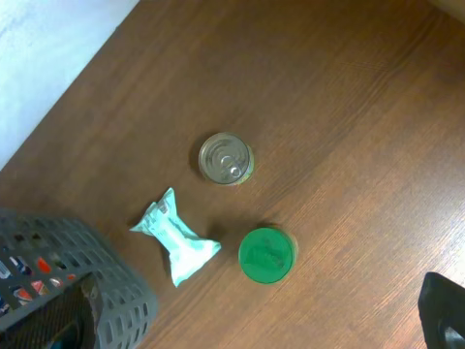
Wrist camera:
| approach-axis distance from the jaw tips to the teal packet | 279 millimeters |
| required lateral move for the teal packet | left |
